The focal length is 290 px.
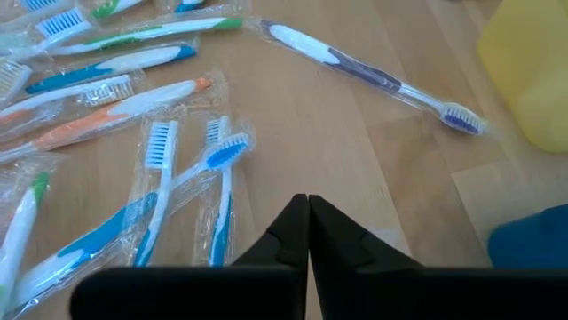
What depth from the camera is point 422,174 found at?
0.201m

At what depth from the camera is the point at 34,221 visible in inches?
6.86

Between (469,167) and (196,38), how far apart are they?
0.225 meters

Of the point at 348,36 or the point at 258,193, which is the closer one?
the point at 258,193

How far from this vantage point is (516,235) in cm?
16.2

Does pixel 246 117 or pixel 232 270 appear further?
pixel 246 117

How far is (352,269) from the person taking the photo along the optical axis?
6.0 centimetres

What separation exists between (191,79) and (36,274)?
15.1 cm

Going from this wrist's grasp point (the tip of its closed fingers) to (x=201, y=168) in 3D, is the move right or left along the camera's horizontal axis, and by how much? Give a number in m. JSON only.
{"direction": "left", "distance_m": 0.059}

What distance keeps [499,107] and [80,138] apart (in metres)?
0.306

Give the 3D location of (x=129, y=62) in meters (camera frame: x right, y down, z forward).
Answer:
(-0.113, -0.070, 0.210)

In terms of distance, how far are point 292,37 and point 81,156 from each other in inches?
6.72

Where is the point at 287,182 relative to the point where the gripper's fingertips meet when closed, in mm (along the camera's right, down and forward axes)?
(-7, -2, 85)

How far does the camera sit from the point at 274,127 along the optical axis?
8.14 inches

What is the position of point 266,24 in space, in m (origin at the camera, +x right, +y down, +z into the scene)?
(-0.013, -0.107, 0.230)

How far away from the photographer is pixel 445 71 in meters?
0.231

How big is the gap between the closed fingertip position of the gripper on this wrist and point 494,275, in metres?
0.076

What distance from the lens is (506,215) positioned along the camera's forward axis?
0.195 m

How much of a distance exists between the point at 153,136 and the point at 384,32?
0.655ft

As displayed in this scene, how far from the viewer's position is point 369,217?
189mm

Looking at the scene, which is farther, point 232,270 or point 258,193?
point 258,193

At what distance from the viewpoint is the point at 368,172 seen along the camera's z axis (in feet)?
0.655

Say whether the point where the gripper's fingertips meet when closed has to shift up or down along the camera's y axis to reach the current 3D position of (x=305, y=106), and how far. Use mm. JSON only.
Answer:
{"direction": "up", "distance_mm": 57}

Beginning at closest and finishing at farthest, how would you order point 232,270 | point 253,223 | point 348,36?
point 232,270
point 253,223
point 348,36

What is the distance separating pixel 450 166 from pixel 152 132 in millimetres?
202

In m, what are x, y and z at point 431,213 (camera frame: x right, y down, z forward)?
(0.100, 0.037, 0.192)

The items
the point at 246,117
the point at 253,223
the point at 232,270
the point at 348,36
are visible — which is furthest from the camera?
the point at 348,36
